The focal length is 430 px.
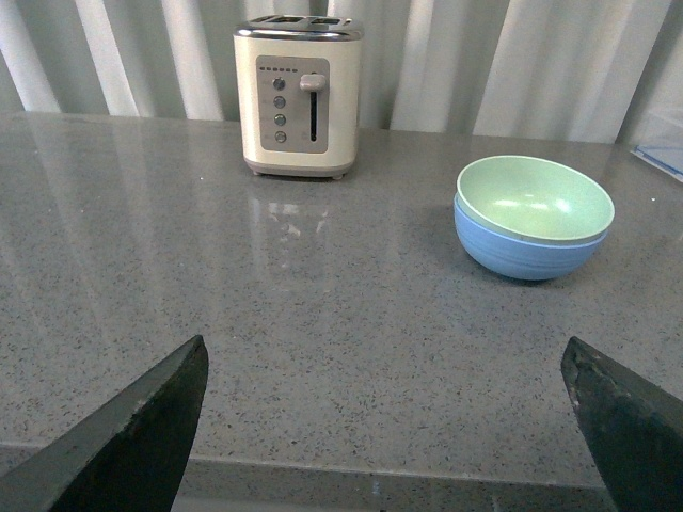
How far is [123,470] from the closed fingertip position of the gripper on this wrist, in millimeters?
57

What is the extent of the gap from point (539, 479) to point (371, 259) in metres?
0.233

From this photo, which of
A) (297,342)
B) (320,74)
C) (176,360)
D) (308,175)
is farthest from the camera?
(308,175)

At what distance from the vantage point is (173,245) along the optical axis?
16.59 inches

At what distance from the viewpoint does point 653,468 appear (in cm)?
7.5

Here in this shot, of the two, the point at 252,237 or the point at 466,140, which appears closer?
the point at 252,237

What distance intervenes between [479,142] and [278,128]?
402 mm

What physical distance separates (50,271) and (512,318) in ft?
1.320

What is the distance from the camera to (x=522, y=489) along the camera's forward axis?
229 mm

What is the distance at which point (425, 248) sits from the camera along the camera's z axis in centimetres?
43.3

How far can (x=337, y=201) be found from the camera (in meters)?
0.522

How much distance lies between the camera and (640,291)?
38.2cm

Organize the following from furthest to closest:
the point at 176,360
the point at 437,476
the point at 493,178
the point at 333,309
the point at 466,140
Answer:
the point at 466,140 → the point at 493,178 → the point at 333,309 → the point at 437,476 → the point at 176,360

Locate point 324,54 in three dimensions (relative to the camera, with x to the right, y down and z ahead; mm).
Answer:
(-18, -232, 473)

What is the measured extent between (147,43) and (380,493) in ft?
2.721

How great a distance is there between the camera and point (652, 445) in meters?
0.075

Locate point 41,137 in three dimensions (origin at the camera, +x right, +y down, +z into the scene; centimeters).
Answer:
(-49.7, -20.7, 69.8)

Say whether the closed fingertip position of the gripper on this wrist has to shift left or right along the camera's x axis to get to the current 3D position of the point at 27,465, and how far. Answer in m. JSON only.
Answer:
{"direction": "left", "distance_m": 0.055}

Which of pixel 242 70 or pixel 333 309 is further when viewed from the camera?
pixel 242 70

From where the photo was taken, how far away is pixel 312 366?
29.4 centimetres

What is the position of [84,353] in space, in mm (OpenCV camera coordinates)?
(-180, 64, 296)

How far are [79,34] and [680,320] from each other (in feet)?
3.158

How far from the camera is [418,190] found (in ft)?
1.835

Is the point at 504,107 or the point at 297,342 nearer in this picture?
the point at 297,342

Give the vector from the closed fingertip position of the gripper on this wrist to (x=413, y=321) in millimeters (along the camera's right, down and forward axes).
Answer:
(48, 25, 235)

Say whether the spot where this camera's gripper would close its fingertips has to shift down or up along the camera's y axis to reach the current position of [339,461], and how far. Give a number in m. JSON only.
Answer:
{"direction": "down", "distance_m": 0.089}

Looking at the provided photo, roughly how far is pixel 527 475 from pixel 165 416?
223 millimetres
